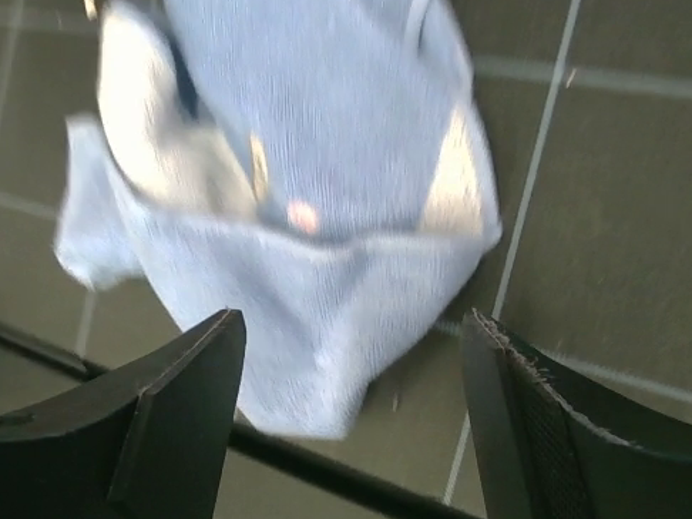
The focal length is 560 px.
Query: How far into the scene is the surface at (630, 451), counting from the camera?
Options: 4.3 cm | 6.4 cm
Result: 6.4 cm
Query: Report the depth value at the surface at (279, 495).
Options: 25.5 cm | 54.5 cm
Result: 25.5 cm
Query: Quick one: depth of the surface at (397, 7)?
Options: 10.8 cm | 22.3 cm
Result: 22.3 cm
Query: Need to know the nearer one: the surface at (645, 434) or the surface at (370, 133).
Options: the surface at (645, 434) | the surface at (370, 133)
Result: the surface at (645, 434)
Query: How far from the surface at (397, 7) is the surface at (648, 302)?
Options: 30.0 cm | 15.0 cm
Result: 15.0 cm
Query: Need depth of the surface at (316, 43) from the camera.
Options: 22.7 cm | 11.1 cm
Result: 22.7 cm
